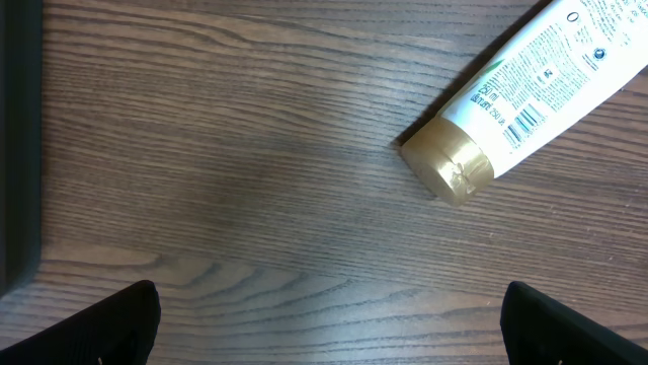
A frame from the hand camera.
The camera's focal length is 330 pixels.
Compared with the fingertips, the cap near x=443, y=156 sits off to the side by 6 centimetres to the right.
The cap near x=443, y=156 has a depth from the camera of 17 centimetres.
In the tool frame, the up-or-down offset from the tool line to the cap near x=443, y=156 is 1 centimetre up.
